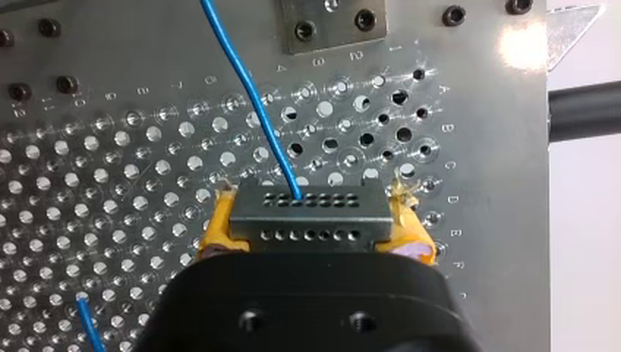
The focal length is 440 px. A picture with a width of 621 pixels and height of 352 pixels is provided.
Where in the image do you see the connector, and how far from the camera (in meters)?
(308, 216), 0.114 meters

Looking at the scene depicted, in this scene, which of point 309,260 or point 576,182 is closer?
point 309,260

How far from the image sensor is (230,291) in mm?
80

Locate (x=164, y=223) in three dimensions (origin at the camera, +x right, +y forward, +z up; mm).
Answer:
(-92, 275, -22)

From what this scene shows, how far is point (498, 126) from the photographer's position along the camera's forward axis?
25.2 centimetres

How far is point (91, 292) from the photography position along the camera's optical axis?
0.960 feet

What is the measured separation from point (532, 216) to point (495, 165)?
39mm

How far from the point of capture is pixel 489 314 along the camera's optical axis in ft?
0.942

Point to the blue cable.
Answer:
[254,96]

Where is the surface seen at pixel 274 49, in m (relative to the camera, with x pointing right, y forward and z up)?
(-0.020, 0.238, 0.075)

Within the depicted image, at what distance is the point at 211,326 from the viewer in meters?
0.072

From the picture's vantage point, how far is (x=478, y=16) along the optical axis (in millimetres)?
235

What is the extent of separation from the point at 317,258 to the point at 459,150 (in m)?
0.193

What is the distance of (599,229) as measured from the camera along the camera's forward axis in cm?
29.0

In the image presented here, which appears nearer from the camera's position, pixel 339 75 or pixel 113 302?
pixel 339 75

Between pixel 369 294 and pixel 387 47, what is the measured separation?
185 mm

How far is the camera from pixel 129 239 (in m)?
0.280

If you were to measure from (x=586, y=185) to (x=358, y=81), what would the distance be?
6.49 inches

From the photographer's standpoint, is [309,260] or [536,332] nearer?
[309,260]
